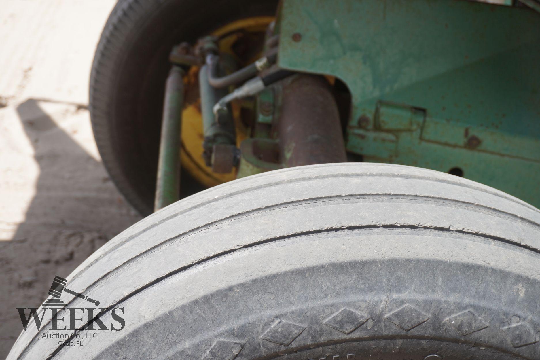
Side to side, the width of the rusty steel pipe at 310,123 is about 11.2 centimeters.
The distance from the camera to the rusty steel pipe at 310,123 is 119.4 centimeters.
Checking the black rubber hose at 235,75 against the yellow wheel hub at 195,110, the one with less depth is the black rubber hose.
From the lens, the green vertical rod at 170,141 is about 133.1 centimeters away.
